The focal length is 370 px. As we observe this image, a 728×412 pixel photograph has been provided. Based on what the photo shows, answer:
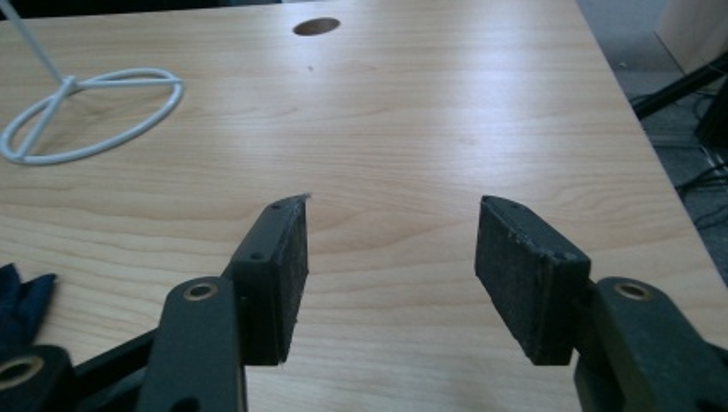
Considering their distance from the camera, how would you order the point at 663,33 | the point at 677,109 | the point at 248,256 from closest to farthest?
the point at 248,256 → the point at 677,109 → the point at 663,33

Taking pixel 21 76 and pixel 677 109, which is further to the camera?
pixel 677 109

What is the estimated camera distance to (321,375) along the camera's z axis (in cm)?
13.4

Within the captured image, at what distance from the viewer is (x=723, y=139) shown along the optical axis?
3.797 feet

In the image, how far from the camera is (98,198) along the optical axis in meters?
0.222

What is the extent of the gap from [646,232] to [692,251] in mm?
17

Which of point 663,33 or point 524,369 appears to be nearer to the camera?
point 524,369

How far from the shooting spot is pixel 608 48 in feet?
5.358

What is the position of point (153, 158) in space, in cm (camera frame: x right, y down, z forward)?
(-13.9, -3.1, 24.6)

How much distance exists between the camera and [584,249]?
0.520 feet

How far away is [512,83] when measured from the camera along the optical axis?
26.1 cm

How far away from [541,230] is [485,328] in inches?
2.86

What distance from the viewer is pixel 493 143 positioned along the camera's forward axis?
0.216 m

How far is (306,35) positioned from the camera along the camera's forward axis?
0.371 meters

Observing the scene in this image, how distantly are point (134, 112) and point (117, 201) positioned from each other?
0.111 meters

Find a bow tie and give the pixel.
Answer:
(21,301)

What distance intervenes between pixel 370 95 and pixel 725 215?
3.980ft

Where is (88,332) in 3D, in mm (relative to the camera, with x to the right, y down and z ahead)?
(-117, 54, 157)
